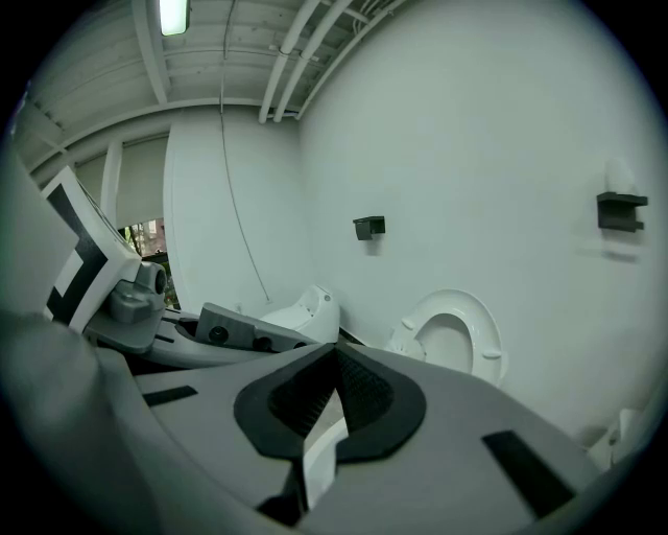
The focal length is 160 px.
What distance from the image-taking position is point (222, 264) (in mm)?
1458

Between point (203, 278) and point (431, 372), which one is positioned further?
point (203, 278)

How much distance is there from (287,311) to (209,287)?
965 millimetres

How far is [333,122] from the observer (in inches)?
42.89

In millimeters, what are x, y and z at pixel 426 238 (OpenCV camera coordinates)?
(437, -132, 708)

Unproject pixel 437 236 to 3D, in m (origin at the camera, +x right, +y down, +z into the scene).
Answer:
(0.468, -0.135, 0.655)

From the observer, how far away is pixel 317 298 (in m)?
1.186

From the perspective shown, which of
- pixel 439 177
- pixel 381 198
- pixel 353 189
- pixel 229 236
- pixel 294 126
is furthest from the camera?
pixel 294 126

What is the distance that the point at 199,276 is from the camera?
52.62 inches

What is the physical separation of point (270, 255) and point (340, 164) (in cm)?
119.0

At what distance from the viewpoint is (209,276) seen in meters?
1.391

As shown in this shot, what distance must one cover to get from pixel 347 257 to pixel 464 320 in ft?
3.340

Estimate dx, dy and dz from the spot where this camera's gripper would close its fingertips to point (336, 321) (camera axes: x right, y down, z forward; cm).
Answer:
(0.1, 38.7, 109.7)

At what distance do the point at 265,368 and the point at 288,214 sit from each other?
1882mm

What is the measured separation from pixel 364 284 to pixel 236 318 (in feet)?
3.631

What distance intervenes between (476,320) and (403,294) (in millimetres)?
577

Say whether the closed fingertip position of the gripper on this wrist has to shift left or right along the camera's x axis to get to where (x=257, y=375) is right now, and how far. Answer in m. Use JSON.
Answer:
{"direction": "left", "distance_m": 0.032}

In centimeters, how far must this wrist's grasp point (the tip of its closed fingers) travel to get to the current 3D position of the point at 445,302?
41.7

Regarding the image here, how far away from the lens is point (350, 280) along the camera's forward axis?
51.63 inches

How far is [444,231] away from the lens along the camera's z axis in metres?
0.624

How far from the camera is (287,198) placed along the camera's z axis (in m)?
1.727

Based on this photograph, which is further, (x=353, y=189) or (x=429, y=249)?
(x=353, y=189)

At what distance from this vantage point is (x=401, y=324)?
501 millimetres

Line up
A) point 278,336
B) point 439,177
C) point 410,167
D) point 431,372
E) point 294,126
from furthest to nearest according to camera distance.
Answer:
point 294,126 > point 410,167 > point 439,177 > point 278,336 > point 431,372

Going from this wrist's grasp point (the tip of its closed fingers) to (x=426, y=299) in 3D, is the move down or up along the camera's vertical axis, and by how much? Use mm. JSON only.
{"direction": "down", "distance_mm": 50}

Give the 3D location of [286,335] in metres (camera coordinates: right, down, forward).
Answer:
(-0.039, 0.054, 0.112)

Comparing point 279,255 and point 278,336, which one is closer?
point 278,336
